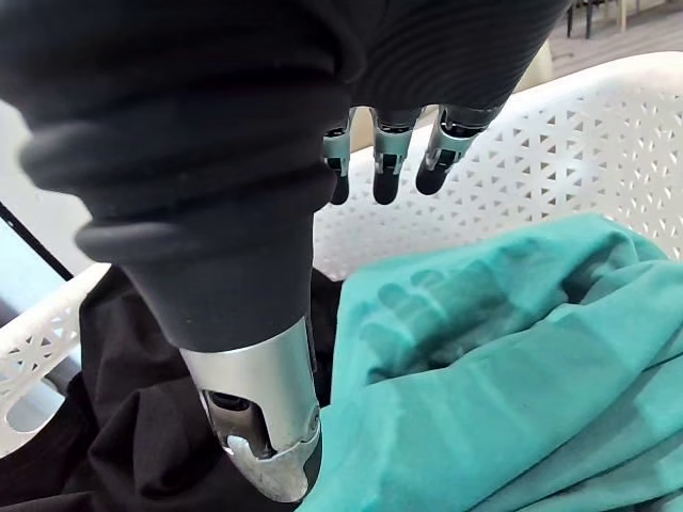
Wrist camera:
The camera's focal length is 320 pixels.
The surface at (190,191) or the surface at (84,325), which one's closer? Answer in a sentence. Answer: In this photo, of the surface at (84,325) and the surface at (190,191), the one closer to the camera is the surface at (190,191).
Estimate the real-world distance between the surface at (244,369) and the surface at (282,118). Measure in inches. Answer in a sentence. Answer: The distance separating the surface at (244,369) and the surface at (282,118) is roughly 1.8 inches.
Let me know the depth of the surface at (673,394). Measure in inches. Answer in a sentence. Answer: The surface at (673,394) lies at roughly 4.0 inches from the camera.
Of the two, the surface at (43,352) and the surface at (361,98), which is closest to the camera? Answer in a sentence. Answer: Of the two, the surface at (43,352) and the surface at (361,98), the one nearest the camera is the surface at (361,98).
What's the 3D distance the surface at (84,325) to the surface at (190,191)? Measure in inches. Answer in a sentence. Answer: The direct distance between the surface at (84,325) and the surface at (190,191) works out to 8.4 inches.
i need the depth for the surface at (282,118)
Measure in inches. Tell me briefly. Answer: The depth of the surface at (282,118) is 1.8 inches.
Report the depth value at the surface at (244,369). Measure in inches. Answer in a sentence. Answer: The image puts the surface at (244,369) at a depth of 2.5 inches.
If you stretched a string from the surface at (361,98) straight to the surface at (673,394), how long would it be? Measure in inches. Answer in a sentence. Answer: The straight-line distance between the surface at (361,98) and the surface at (673,394) is 5.3 inches.
